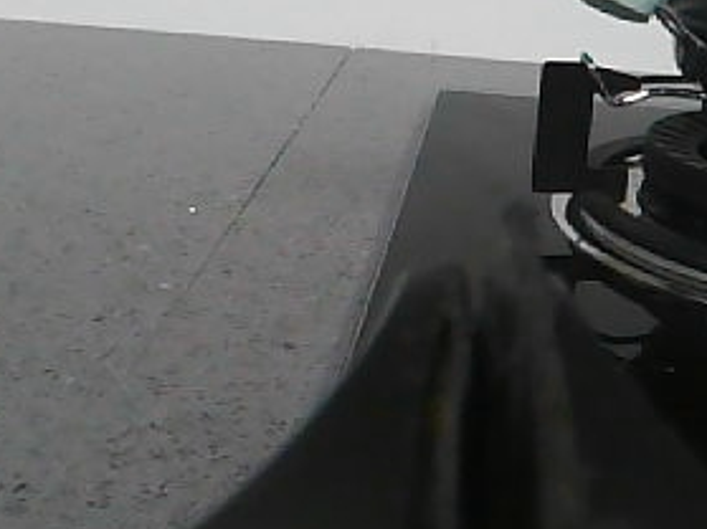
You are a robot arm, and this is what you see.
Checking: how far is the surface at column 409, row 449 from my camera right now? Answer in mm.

85 mm.

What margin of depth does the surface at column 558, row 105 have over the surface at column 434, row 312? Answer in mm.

333 mm.

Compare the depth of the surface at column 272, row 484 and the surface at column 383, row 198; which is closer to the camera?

The surface at column 272, row 484.

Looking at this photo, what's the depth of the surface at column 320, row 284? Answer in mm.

426 mm.

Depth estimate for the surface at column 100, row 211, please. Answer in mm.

486 mm.

